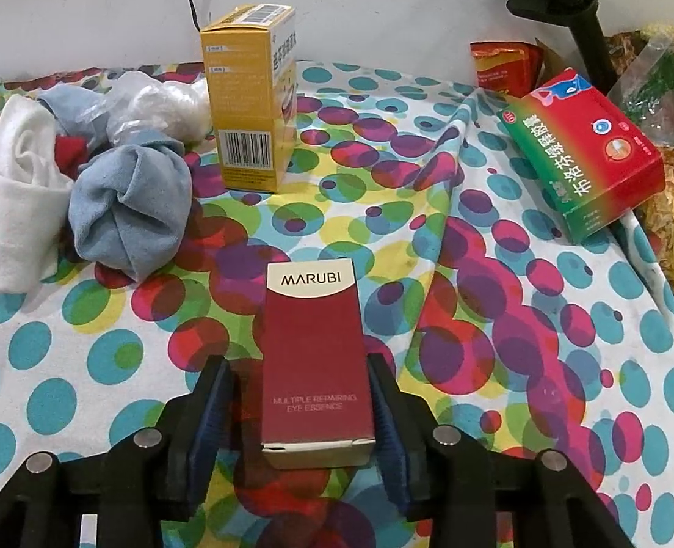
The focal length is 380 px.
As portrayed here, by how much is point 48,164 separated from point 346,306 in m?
0.134

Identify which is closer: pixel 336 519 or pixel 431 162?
pixel 336 519

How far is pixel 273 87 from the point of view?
142 millimetres

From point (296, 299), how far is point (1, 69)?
1.557 feet

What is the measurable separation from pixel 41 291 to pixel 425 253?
0.175 m

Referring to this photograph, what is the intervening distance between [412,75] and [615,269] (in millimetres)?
238

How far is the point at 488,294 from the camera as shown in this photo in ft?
0.520

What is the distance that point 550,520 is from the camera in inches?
2.06

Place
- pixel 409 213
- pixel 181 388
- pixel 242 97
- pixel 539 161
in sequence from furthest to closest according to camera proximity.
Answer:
pixel 539 161 > pixel 409 213 > pixel 242 97 > pixel 181 388

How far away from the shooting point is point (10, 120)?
0.340 ft

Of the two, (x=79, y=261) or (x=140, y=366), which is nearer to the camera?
(x=140, y=366)

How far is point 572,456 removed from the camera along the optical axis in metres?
0.112

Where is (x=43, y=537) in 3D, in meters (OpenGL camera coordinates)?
(-0.049, -0.047, -0.038)

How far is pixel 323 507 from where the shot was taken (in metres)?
0.095

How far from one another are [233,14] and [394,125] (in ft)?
0.446

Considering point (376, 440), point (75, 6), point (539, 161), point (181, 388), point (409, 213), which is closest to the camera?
point (376, 440)

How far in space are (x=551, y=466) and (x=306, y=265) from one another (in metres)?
0.093

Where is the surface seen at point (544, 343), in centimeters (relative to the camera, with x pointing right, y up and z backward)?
(9.1, -3.0, -14.4)

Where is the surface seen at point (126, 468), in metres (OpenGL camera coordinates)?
(-0.042, -0.040, -0.060)

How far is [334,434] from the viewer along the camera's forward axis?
0.287 feet

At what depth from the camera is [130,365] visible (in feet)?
0.404

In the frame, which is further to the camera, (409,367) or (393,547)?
(409,367)

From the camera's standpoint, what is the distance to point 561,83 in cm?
20.2
